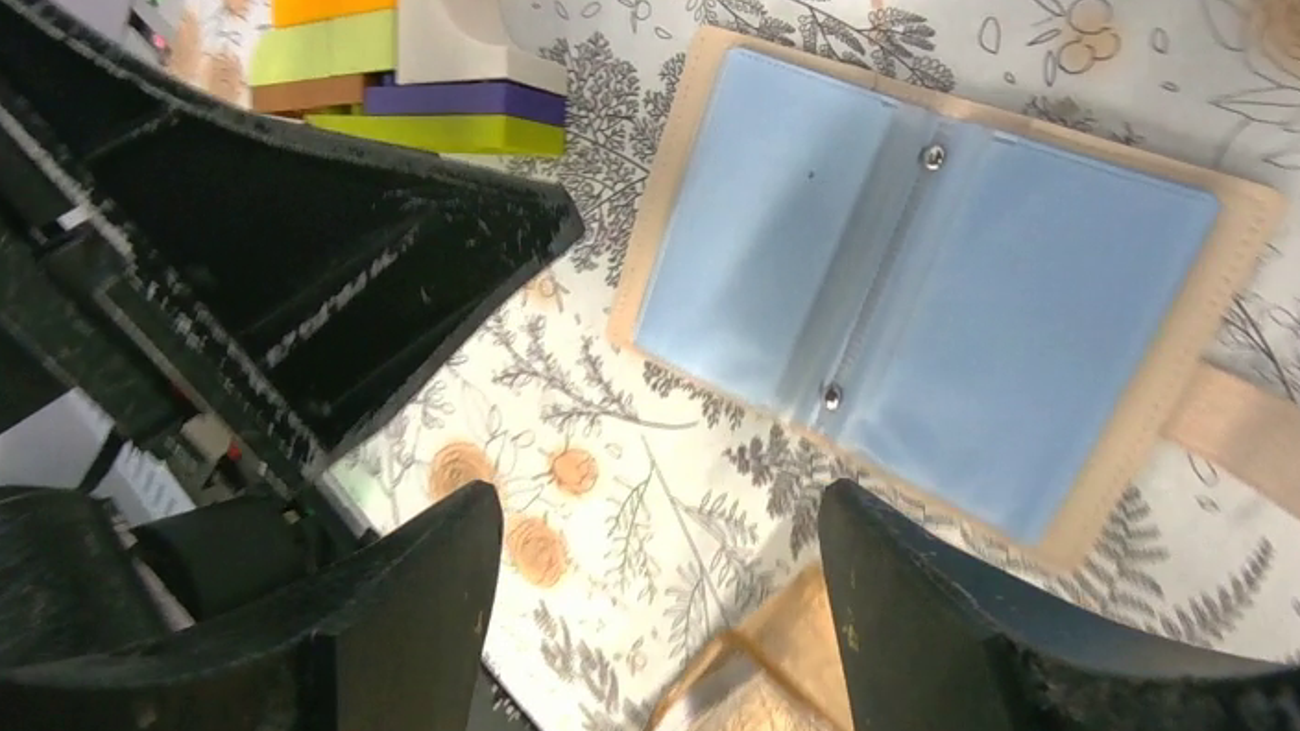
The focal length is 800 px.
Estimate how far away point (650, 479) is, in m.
0.278
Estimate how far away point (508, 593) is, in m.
0.320
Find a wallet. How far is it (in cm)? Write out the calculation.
Location: (935, 274)
Opposite edges: (971, 525), (1085, 135)
Apparent span = sqrt((1085 - 971)^2 + (525 - 135)^2) = 406 px
True span: about 10.4 cm
Depth = focal length * true span / apparent span = 800 * 10.4 / 406 = 20.5 cm
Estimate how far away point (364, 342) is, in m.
0.157
